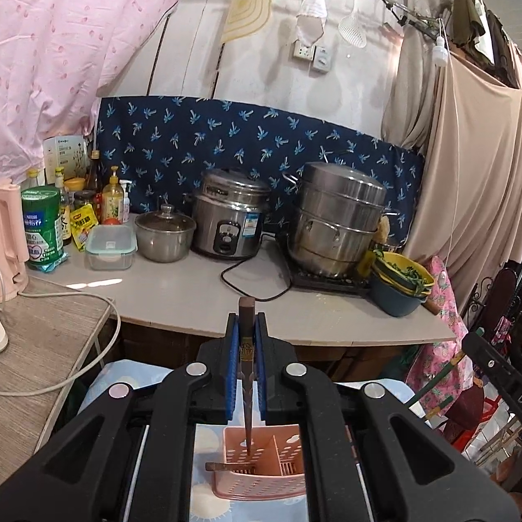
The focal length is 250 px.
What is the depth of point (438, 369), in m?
0.695
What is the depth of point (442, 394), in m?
0.696
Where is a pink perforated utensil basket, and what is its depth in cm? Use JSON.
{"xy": [276, 454], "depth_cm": 22.1}
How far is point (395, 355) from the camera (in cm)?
80.4
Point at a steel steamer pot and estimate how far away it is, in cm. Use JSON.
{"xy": [338, 205], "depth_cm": 65.3}
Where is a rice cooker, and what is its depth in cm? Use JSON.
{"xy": [230, 205], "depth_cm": 72.9}
